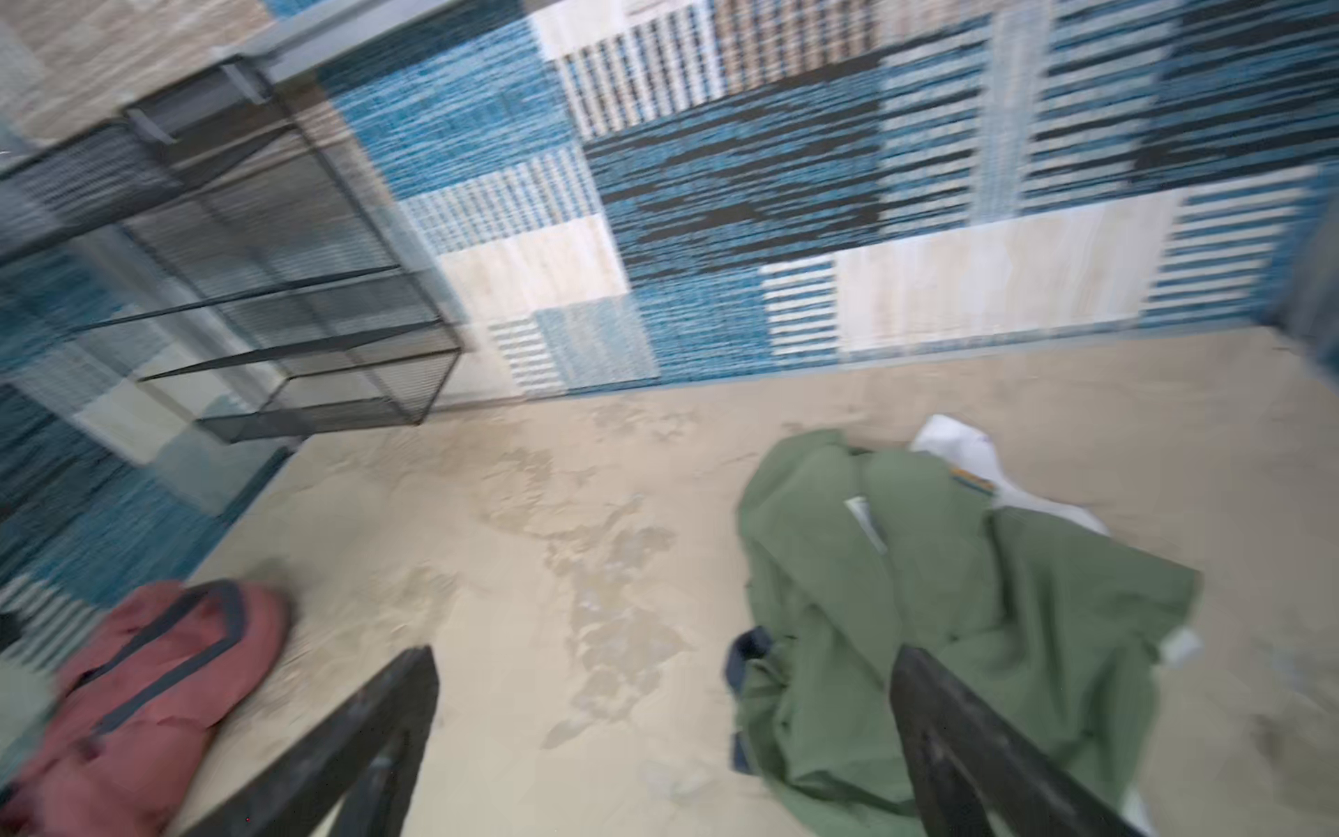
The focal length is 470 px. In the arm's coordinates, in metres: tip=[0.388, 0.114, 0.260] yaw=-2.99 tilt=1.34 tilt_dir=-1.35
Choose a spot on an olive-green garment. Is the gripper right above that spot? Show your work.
Olive-green garment: pixel (1043, 608)
Spot straight below the gripper: below the picture
Error right in the picture ≈ 0.146 m
Error up in the picture ≈ 0.073 m
Picture right, in the arm's axes = (cos(yaw), sin(yaw)) = (cos(-2.99), sin(-2.99)) = (-0.989, -0.151)
Picture up, in the arm's axes = (-sin(yaw), cos(yaw)) = (0.151, -0.989)
Move = error right × picture right + error up × picture up = 0.146 × (-0.989, -0.151) + 0.073 × (0.151, -0.989) = (-0.133, -0.094) m
Goal = tip + move = (0.388, 0.114) + (-0.133, -0.094) = (0.255, 0.020) m
Distance to move = √((-0.133)² + (-0.094)²) = 0.163 m
Lined up (within 0.02 m)? 0.163 ≥ 0.02, so no
